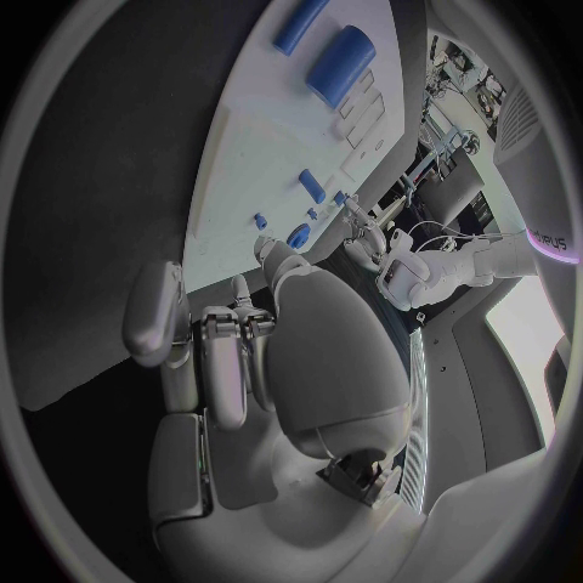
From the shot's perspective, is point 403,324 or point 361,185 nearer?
point 361,185

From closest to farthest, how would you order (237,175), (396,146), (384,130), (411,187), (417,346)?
(237,175), (384,130), (396,146), (411,187), (417,346)

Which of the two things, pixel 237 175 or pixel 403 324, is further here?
pixel 403 324

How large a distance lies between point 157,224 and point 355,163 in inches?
12.25

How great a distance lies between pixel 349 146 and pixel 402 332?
2881 mm

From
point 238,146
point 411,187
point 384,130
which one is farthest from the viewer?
point 411,187

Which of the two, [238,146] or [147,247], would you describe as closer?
[238,146]

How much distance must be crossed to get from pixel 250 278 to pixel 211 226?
22.6 centimetres

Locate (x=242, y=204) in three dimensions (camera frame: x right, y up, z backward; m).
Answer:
(-0.047, 0.073, -0.158)

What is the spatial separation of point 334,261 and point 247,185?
6.118 feet

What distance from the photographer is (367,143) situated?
215 millimetres

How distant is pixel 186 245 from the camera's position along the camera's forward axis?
0.532 feet

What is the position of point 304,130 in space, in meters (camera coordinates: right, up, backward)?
(0.018, 0.137, -0.142)

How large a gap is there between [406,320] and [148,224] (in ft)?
11.009

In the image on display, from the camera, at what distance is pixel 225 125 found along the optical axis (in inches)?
3.38

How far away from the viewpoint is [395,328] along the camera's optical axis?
2220mm

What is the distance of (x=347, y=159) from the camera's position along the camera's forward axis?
234 millimetres

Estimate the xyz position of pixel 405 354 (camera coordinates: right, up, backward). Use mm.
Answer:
(1922, -823, -2188)

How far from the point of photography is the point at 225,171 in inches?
4.53

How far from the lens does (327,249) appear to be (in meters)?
0.695

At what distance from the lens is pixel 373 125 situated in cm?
18.8

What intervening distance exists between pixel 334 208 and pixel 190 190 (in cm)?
33.3

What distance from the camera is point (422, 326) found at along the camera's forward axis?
2370 mm
